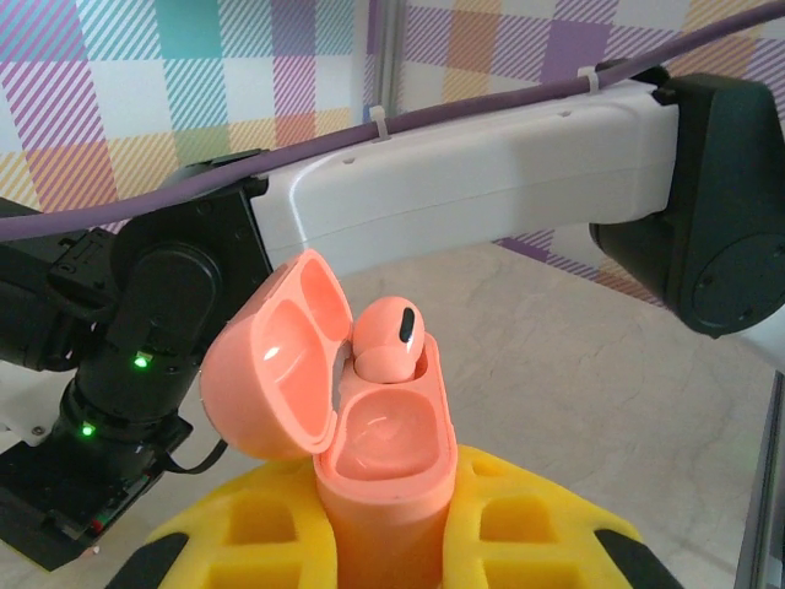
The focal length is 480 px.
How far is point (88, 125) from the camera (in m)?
0.561
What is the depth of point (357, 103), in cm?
90.3
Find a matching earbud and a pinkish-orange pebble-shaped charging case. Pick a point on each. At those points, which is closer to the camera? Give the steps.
Matching earbud: at (390, 338), depth ≈ 9.3 cm
Pinkish-orange pebble-shaped charging case: at (386, 491), depth ≈ 6.2 cm
Compare the depths: 6.2 < 9.3
Closer: pinkish-orange pebble-shaped charging case
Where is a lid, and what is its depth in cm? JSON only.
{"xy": [276, 356], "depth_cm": 7.3}
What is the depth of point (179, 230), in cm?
18.8
